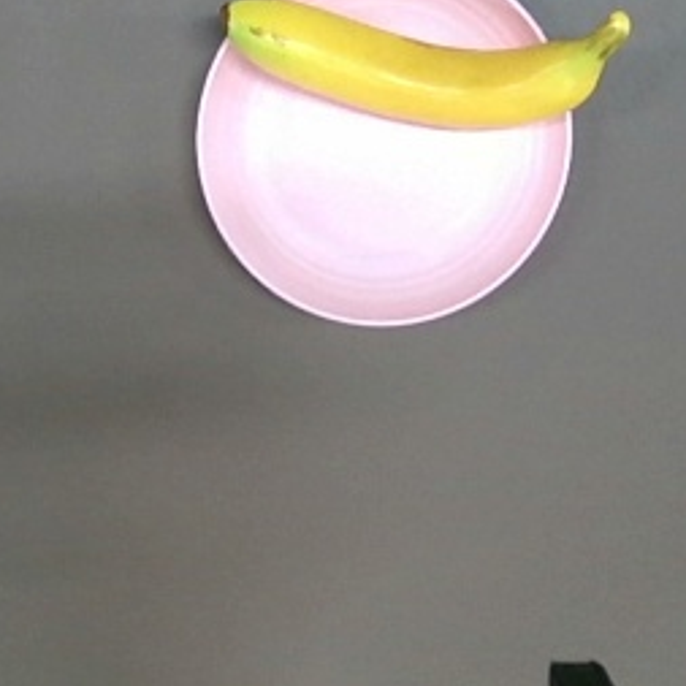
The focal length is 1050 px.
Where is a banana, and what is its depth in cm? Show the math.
Position in the image: (324, 52)
Opposite edges: (248, 58), (601, 72)
Apparent size = sqrt((601 - 248)^2 + (72 - 58)^2) = 353 px
True size: about 17.2 cm
Distance = focal length * true size / apparent size = 1050 * 17.2 / 353 = 51.2 cm
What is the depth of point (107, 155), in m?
0.57
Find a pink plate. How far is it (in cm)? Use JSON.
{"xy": [372, 218], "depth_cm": 57.8}
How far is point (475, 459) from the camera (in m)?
0.62
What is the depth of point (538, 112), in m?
0.53
